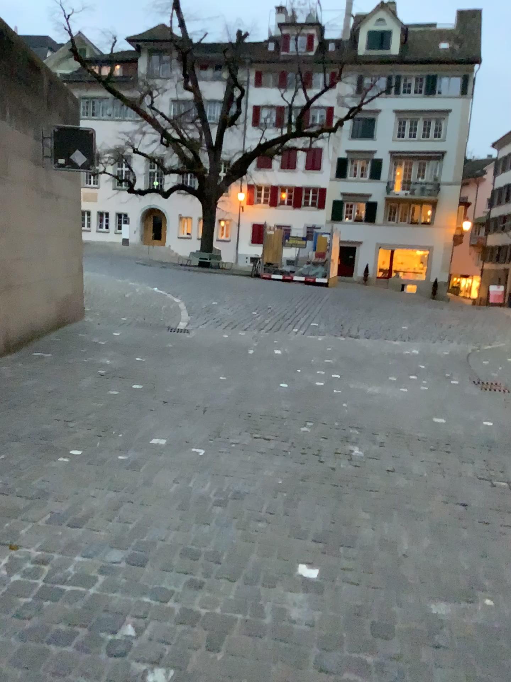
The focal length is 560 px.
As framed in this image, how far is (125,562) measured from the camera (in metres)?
2.36

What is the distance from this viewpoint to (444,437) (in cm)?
471

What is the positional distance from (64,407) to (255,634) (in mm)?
2871

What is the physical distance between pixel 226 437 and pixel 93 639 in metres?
2.30

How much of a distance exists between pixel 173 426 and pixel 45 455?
105cm

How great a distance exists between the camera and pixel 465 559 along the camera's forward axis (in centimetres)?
272

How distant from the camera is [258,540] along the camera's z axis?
2670 millimetres

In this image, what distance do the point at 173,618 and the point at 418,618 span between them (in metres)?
0.96

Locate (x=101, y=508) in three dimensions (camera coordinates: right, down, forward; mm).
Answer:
(-767, 877, 2811)

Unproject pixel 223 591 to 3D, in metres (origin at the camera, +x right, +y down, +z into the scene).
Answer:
(-0.12, 1.03, 2.25)

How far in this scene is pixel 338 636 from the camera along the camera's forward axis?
80.7 inches

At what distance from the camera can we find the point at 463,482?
3.75 metres

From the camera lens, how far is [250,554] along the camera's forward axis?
254 centimetres

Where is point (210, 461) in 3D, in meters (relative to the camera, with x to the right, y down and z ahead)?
(-0.29, 0.83, 3.65)

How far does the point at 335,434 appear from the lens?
14.8ft

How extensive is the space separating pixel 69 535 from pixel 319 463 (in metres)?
1.82

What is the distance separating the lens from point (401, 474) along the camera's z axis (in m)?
3.77
